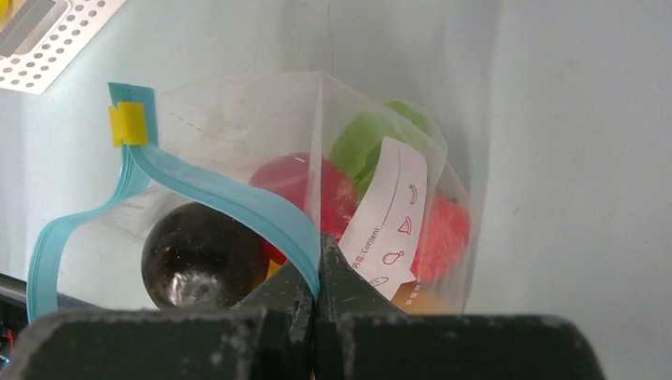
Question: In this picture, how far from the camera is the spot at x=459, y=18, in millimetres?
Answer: 311 mm

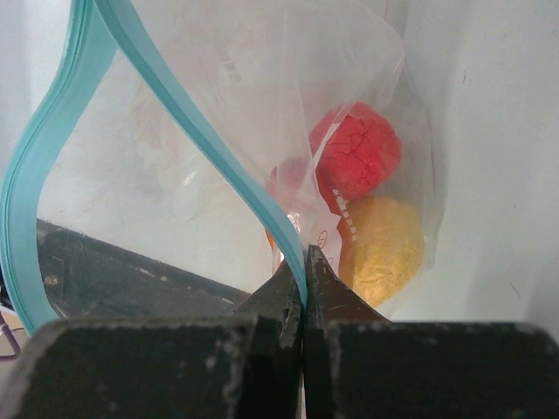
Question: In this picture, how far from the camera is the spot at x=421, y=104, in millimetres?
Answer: 291 mm

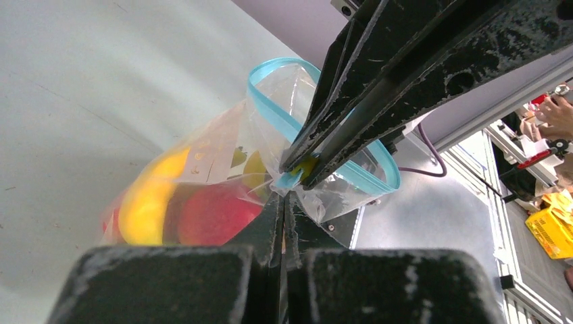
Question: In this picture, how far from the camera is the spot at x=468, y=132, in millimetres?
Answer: 690 mm

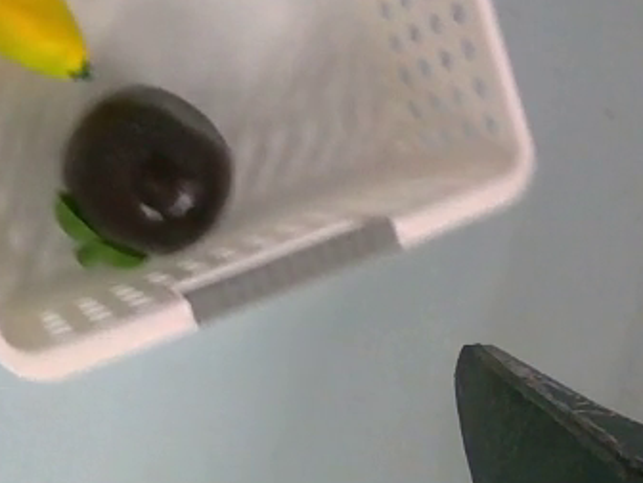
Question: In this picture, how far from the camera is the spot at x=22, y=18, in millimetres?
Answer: 279 mm

